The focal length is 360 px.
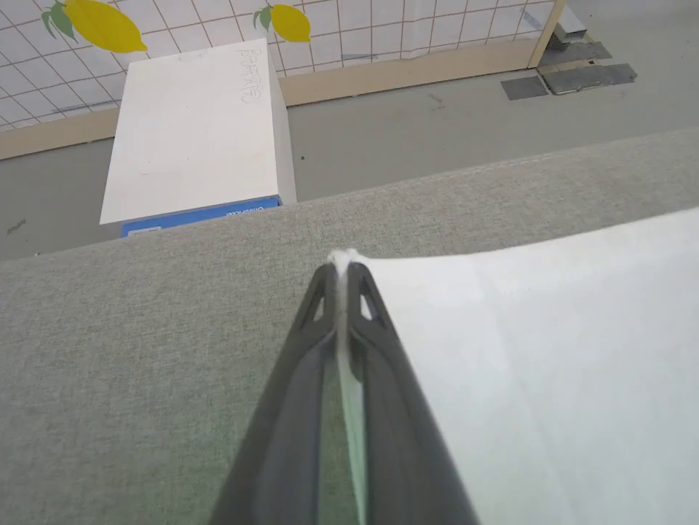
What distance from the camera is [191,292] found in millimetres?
141

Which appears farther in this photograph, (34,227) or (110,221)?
(34,227)

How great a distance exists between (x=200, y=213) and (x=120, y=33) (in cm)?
30.5

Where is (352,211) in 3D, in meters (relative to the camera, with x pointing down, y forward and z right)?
(-0.023, 0.159, 0.001)

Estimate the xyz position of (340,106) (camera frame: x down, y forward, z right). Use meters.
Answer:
(-0.276, 0.629, -0.017)

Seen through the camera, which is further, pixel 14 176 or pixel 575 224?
pixel 14 176

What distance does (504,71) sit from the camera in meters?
0.631

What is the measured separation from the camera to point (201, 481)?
11.1cm

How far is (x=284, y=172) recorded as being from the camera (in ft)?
1.549

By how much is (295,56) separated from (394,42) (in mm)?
154

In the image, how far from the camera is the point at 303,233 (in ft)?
0.500

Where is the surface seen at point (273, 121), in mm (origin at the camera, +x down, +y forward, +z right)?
(-181, 451, -98)

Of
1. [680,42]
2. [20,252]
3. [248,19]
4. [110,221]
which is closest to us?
[110,221]

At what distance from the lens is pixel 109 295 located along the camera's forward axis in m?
0.144

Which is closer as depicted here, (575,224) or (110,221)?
(575,224)

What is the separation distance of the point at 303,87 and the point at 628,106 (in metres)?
0.539

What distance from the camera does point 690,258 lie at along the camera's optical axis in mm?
144

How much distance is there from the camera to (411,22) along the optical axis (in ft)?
1.715

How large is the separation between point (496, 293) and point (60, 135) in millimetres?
762

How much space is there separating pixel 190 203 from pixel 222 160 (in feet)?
0.222

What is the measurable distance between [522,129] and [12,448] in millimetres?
676

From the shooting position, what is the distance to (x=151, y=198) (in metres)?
0.408

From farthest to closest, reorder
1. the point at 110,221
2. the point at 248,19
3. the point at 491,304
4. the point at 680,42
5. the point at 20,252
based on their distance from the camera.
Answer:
1. the point at 680,42
2. the point at 20,252
3. the point at 248,19
4. the point at 110,221
5. the point at 491,304
